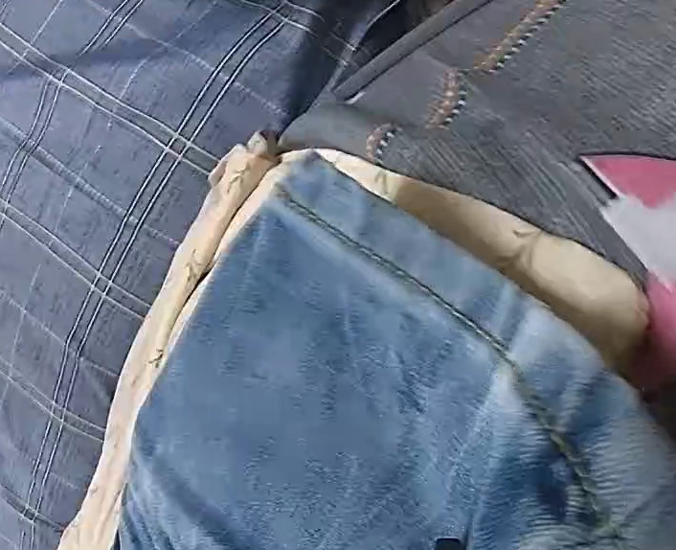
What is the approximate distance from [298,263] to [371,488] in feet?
0.236

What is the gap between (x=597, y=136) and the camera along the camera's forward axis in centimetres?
14.6

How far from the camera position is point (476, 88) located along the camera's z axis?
0.200 metres

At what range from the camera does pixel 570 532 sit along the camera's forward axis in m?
0.086

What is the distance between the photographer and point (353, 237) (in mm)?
163

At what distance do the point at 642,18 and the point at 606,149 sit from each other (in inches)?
2.13

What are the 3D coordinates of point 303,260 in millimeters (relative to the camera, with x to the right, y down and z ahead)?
(-10, -5, 175)

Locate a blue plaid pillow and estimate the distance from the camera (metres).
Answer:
[23, 208], 0.570 metres

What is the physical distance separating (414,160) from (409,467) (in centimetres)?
11.4

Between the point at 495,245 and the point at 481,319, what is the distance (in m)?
0.038

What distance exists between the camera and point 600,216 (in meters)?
0.134

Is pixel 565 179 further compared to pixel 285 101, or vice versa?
pixel 285 101

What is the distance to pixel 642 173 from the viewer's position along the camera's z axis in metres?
0.130

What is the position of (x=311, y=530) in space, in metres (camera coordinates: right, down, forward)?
(-0.009, 0.064, 0.141)

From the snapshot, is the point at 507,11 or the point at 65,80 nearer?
the point at 507,11

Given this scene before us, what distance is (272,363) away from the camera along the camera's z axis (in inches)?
6.81

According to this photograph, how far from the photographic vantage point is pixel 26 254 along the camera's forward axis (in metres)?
0.579

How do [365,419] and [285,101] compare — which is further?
[285,101]
